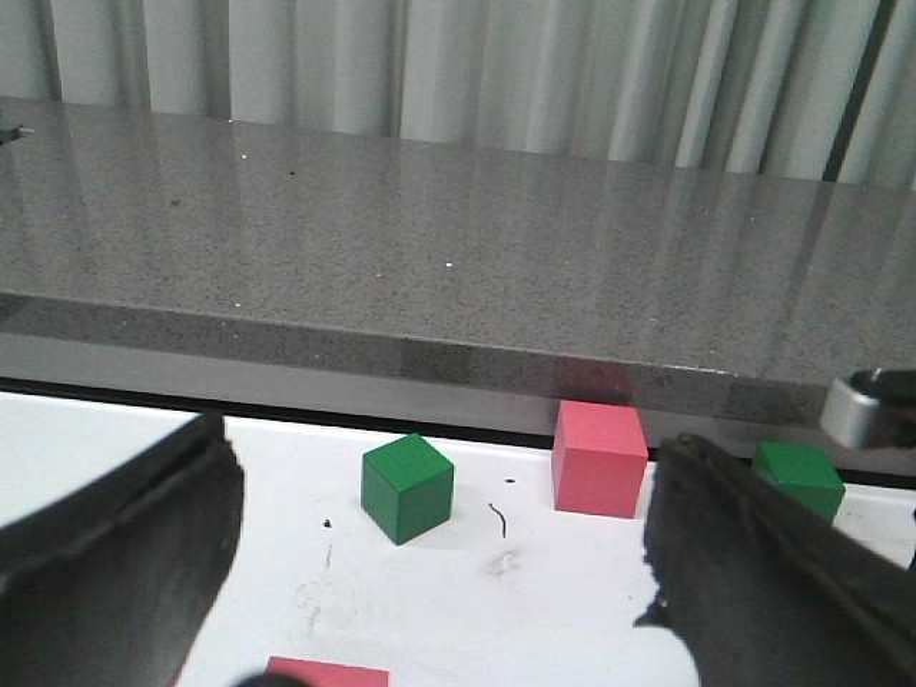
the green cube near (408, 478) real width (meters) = 0.074
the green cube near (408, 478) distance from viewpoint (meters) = 0.477
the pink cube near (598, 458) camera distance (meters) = 0.506
